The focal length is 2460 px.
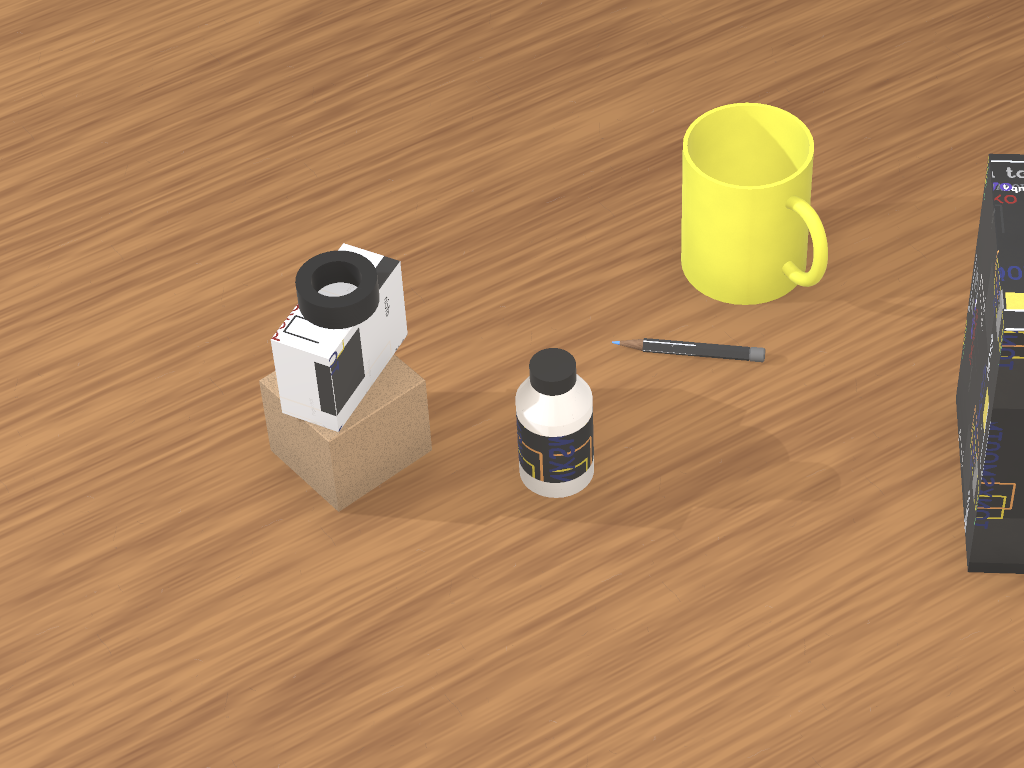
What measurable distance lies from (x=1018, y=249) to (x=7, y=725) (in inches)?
26.69

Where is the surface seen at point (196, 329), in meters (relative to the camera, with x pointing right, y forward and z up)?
(-0.224, 1.744, 0.039)

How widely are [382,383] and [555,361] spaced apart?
0.12 metres

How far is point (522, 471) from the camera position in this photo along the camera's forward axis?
1626 mm

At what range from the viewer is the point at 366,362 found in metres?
1.58

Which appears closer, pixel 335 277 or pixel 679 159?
pixel 335 277

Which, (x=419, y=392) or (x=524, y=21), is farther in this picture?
(x=524, y=21)

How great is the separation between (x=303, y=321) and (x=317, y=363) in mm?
31

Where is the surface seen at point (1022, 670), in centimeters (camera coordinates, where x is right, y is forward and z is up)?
(31.4, 151.3, -17.6)

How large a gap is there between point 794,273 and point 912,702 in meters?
0.35

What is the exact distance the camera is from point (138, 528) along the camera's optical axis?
5.313 feet

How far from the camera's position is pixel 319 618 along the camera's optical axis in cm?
156.2

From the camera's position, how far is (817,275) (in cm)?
169.1

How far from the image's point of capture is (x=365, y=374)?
5.207 ft

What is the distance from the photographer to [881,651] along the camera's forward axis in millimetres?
1527

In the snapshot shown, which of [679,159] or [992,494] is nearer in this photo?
[992,494]

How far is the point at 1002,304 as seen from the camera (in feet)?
4.66
